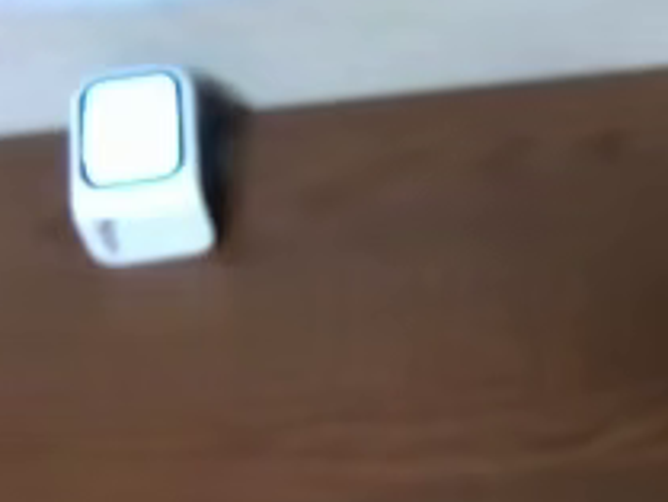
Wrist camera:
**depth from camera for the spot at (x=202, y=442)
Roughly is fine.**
704 millimetres, roughly.

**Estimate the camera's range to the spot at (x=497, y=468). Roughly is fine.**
Maybe 641 millimetres.

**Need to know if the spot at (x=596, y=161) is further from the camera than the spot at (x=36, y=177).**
No.

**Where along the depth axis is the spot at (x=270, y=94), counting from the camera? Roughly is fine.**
Approximately 847 millimetres.

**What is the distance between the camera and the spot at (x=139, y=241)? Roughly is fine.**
Somewhere near 777 millimetres.

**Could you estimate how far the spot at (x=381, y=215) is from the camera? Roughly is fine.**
Roughly 781 millimetres from the viewpoint.

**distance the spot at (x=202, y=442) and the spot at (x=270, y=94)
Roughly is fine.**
Just about 286 millimetres.

